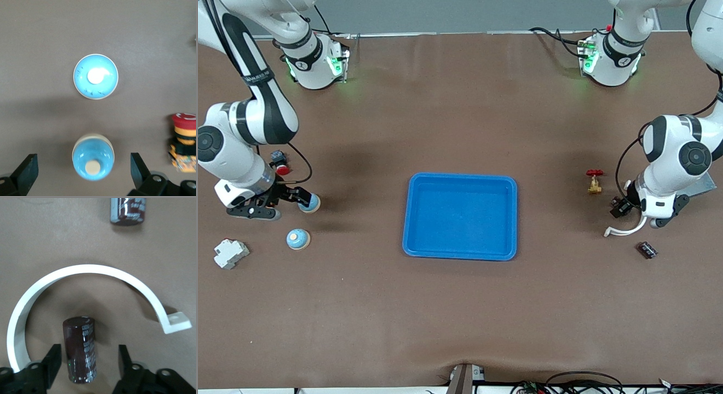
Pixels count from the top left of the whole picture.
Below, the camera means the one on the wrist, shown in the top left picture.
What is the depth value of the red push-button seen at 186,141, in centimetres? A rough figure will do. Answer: 21 centimetres
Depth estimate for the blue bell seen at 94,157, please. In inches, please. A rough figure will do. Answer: 8 inches
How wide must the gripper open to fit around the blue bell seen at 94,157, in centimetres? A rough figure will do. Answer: 6 centimetres
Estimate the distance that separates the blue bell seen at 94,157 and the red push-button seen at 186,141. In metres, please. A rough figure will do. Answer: 0.12 metres
